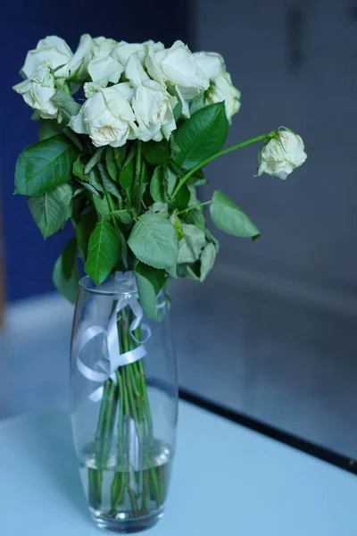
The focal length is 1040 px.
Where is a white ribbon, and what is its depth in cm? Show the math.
Position in the image: (113, 339)
Edges: (89, 397), (134, 280)
Apparent span = sqrt((134 - 89)^2 + (397 - 280)^2) = 125 px
True span ≈ 12.8 cm
Depth = focal length * true span / apparent span = 1040 * 12.8 / 125 = 106.5 cm
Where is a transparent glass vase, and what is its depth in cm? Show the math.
Position in the image: (122, 403)
Edges: (117, 274), (129, 531)
Apparent span = sqrt((129 - 117)^2 + (531 - 274)^2) = 257 px
True span ≈ 26.4 cm
Depth = focal length * true span / apparent span = 1040 * 26.4 / 257 = 106.8 cm
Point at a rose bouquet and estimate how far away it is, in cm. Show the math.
Position in the image: (132, 192)
Edges: (132, 510), (136, 46)
Apparent span = sqrt((136 - 132)^2 + (510 - 46)^2) = 464 px
True span ≈ 45.8 cm
Depth = focal length * true span / apparent span = 1040 * 45.8 / 464 = 102.7 cm
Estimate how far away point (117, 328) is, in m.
1.05
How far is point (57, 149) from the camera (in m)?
1.02
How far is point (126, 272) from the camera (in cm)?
105.5
